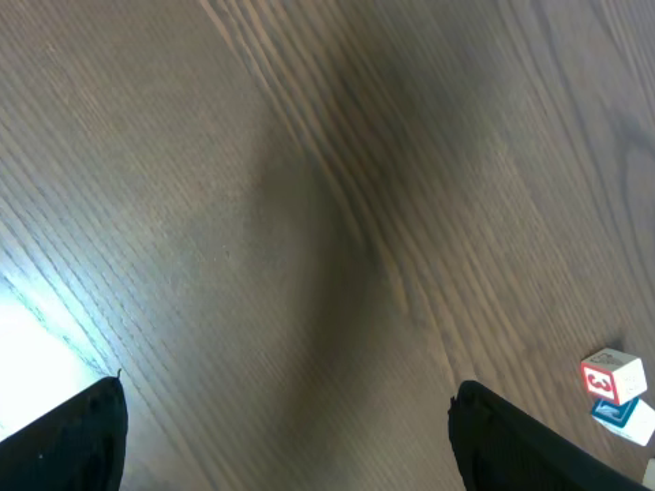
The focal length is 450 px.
To tow the blue-faced cube seen at (631, 420) closer to the centre of the photo, which side of it should the rope be tied to, right or left? left
If you counted objects on each side of the photo's vertical midline, which side's count, left or right, would leave out the blue-faced cube seen at (631, 420)? left
Hit the red-faced cube seen at (612, 370) from its left side, as seen in the image: would it move toward the picture's middle? no
